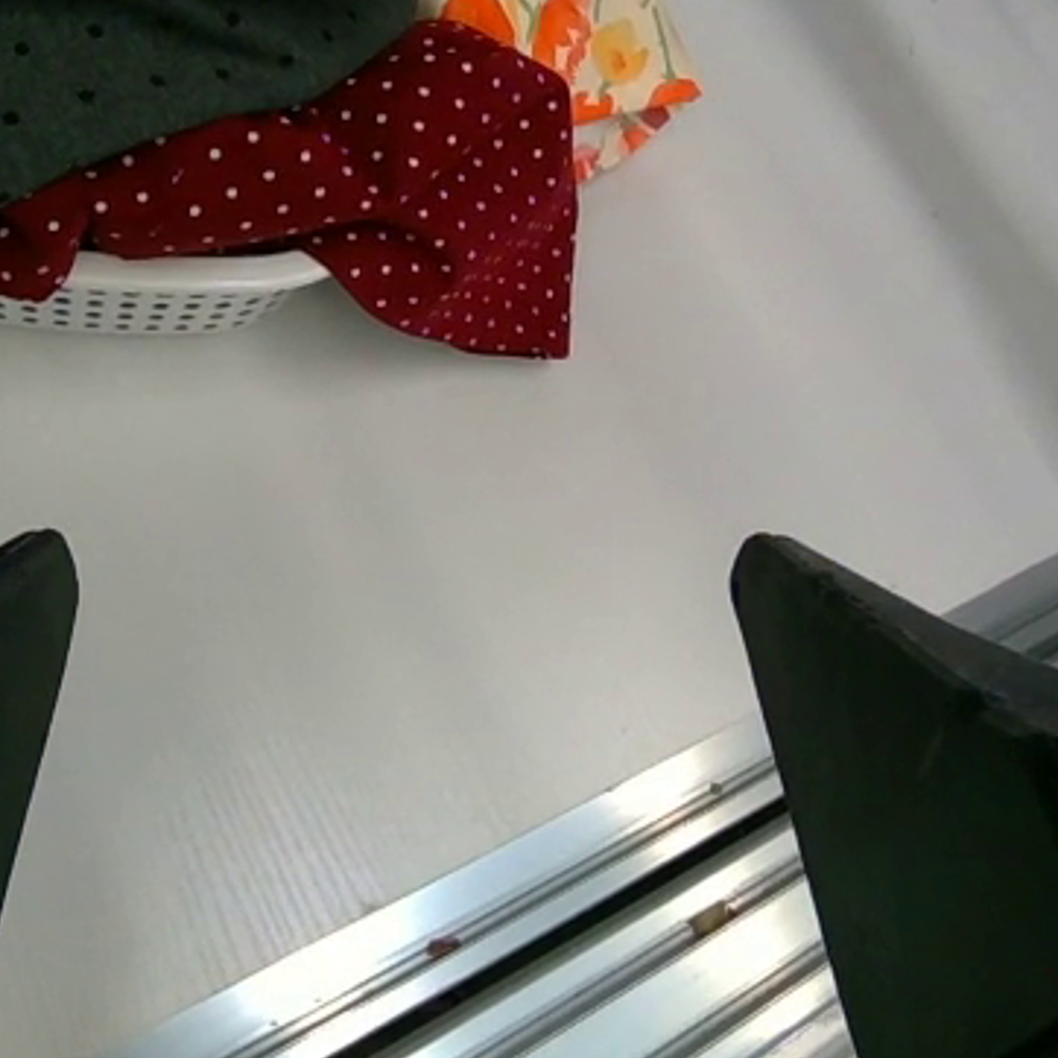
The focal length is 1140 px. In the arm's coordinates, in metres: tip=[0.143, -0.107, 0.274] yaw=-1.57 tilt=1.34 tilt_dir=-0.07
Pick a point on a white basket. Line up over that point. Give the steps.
White basket: pixel (200, 290)
Spot straight below the gripper: (179, 819)
Gap right in the image ≈ -0.019 m
Gap up in the image ≈ 0.151 m
Image right, in the arm's axes = (cos(yaw), sin(yaw)) = (cos(-1.57), sin(-1.57)) = (0.001, -1.000)
Image up, in the arm's axes = (-sin(yaw), cos(yaw)) = (1.000, 0.001)
Move = gap right * image right + gap up * image up = -0.019 * (0.001, -1.000) + 0.151 * (1.000, 0.001) = (0.151, 0.019) m
Goal = tip + move = (0.143, -0.107) + (0.151, 0.019) = (0.294, -0.088) m
Distance to move = sqrt(0.151^2 + 0.019^2) = 0.152 m
Lined up before moving (within 0.02 m)? 0.152 >= 0.02, so no
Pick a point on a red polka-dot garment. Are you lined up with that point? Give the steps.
Red polka-dot garment: pixel (419, 179)
Spot straight below the gripper: (179, 819)
Gap right in the image ≈ 0.043 m
Gap up in the image ≈ 0.184 m
Image right, in the arm's axes = (cos(yaw), sin(yaw)) = (cos(-1.57), sin(-1.57)) = (0.001, -1.000)
Image up, in the arm's axes = (-sin(yaw), cos(yaw)) = (1.000, 0.001)
Move = gap right * image right + gap up * image up = 0.043 * (0.001, -1.000) + 0.184 * (1.000, 0.001) = (0.184, -0.043) m
Goal = tip + move = (0.143, -0.107) + (0.184, -0.043) = (0.327, -0.150) m
Distance to move = sqrt(0.184^2 + (-0.043)^2) = 0.189 m
Lined up (within 0.02 m)? 0.189 >= 0.02, so no
